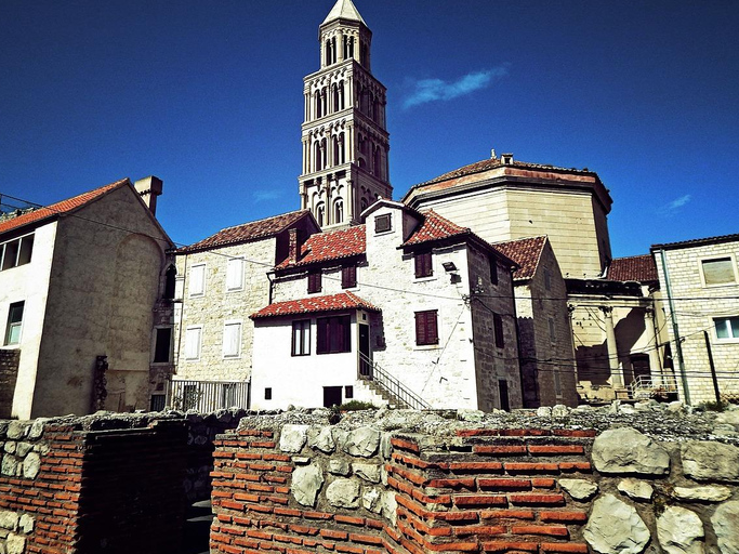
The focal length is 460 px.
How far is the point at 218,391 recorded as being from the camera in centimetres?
2476

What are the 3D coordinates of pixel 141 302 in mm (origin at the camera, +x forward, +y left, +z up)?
(27291, 13740, -1525)

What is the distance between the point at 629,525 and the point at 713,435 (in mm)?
949

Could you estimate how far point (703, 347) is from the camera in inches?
924

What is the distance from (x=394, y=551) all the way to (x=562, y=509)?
130 centimetres

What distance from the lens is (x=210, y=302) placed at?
94.2 ft

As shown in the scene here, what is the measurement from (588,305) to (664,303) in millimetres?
5441

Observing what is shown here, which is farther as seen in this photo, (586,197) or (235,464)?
(586,197)

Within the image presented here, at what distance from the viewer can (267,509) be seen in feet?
14.8

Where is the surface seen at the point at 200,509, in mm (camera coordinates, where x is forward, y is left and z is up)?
(8398, 3113, -4274)

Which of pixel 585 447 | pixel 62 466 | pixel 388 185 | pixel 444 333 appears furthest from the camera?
pixel 388 185

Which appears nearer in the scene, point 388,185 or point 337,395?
point 337,395

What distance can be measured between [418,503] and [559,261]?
33258 millimetres

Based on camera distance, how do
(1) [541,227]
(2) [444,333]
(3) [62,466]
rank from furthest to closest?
(1) [541,227], (2) [444,333], (3) [62,466]

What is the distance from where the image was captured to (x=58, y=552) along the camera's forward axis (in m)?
5.47

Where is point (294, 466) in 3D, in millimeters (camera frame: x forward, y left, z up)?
(4478, 731, -1851)

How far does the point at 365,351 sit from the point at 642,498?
1964cm

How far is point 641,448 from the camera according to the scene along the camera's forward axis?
2.91m

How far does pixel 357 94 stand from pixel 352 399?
51336 mm

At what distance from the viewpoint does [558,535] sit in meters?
2.91

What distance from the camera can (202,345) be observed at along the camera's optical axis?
92.5 feet

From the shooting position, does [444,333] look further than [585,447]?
Yes

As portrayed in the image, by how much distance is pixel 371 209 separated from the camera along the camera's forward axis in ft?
78.3
